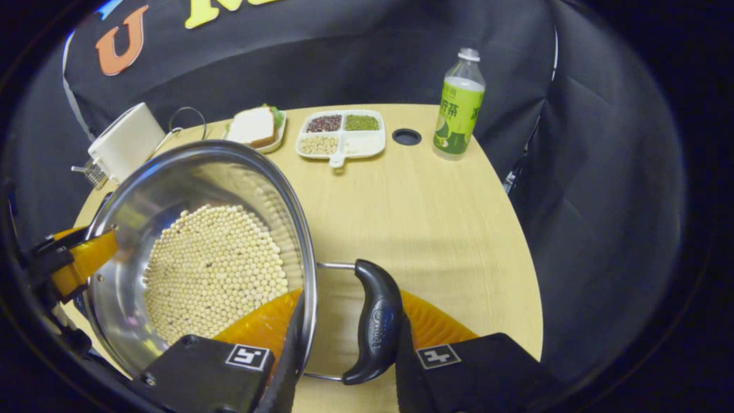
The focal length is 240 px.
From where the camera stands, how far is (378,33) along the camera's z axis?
1.409 feet

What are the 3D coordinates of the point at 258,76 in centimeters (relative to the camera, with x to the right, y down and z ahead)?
(-29.4, -41.8, 50.2)

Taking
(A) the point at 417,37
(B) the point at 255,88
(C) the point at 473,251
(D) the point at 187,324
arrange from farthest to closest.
(B) the point at 255,88
(A) the point at 417,37
(C) the point at 473,251
(D) the point at 187,324

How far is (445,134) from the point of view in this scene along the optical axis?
33.4 cm

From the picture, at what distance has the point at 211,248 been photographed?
0.192 m

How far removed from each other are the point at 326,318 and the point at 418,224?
0.564 feet

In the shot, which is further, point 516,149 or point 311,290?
point 516,149

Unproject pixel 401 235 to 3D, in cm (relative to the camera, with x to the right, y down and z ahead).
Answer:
(4.4, 4.1, 28.5)

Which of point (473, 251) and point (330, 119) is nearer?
point (473, 251)

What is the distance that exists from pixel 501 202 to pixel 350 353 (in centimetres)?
30.5

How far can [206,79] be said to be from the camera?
0.461 metres

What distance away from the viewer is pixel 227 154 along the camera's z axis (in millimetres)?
166

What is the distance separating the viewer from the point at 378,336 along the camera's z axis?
0.094m

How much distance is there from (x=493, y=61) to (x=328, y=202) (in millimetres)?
643

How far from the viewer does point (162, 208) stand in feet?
0.631

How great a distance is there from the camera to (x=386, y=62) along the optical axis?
50.7 cm

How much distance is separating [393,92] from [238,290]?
64.9cm

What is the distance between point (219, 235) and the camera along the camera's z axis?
0.655 feet

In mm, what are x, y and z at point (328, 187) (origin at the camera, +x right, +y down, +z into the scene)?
(-57, -33, 342)

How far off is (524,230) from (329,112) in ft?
2.805

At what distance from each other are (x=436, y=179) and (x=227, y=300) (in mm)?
327

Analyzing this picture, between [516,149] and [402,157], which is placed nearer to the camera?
[402,157]

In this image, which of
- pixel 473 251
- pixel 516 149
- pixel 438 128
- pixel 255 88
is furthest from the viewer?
pixel 516 149
